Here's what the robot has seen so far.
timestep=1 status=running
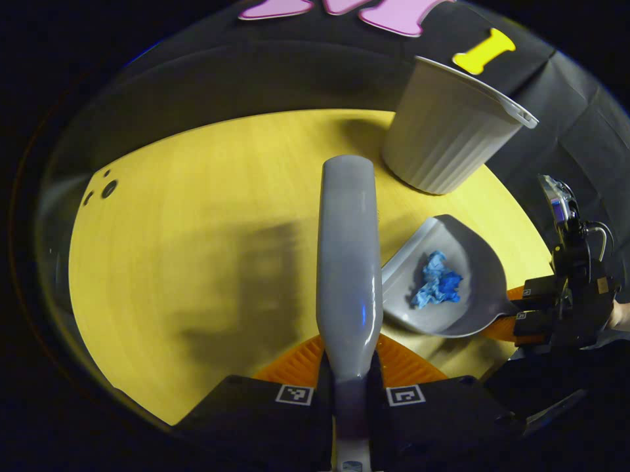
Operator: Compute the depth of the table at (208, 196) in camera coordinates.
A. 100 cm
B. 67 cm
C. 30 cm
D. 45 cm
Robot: C.
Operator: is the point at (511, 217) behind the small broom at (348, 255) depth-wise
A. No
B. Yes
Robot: B.
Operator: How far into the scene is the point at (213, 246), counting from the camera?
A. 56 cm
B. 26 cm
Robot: B.
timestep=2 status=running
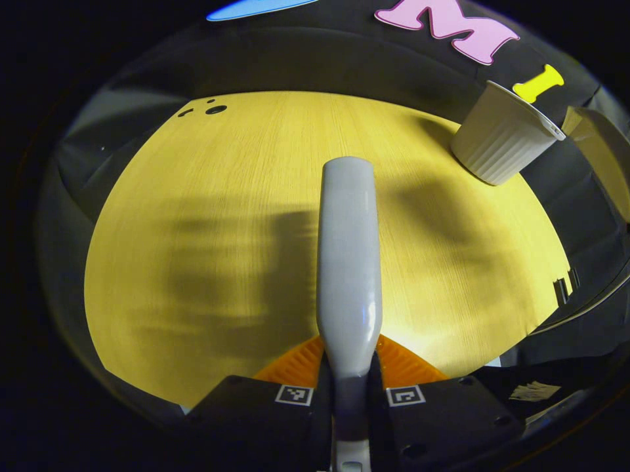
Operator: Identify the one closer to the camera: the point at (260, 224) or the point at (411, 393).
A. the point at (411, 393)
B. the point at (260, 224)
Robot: A.
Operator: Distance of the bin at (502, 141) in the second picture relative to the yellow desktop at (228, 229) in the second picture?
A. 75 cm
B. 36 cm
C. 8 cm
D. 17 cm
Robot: B.
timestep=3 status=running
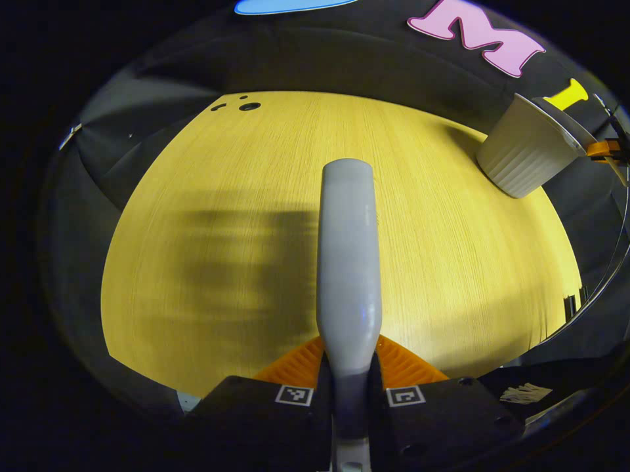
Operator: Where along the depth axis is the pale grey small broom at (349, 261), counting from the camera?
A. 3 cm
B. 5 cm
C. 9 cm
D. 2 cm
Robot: C.
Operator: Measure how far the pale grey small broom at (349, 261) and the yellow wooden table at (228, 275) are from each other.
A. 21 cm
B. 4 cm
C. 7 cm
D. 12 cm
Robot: D.
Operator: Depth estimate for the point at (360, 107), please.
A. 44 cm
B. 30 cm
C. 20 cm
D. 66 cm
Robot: B.
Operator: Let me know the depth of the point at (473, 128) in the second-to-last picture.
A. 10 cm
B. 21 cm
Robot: B.
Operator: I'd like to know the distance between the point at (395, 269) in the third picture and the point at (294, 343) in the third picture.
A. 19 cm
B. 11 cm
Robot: B.
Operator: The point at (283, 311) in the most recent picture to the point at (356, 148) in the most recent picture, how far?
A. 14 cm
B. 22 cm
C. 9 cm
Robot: B.
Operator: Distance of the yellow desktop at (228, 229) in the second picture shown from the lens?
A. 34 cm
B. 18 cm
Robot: B.
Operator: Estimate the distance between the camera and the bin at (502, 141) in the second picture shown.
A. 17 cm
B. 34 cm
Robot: A.
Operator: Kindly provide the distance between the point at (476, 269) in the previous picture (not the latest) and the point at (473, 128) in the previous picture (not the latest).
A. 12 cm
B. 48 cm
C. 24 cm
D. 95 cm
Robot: C.
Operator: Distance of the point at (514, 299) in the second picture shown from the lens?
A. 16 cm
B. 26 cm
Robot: A.
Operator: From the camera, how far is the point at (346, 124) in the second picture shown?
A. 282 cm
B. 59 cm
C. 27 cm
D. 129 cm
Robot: C.
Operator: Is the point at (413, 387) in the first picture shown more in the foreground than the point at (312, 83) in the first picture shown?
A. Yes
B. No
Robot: A.
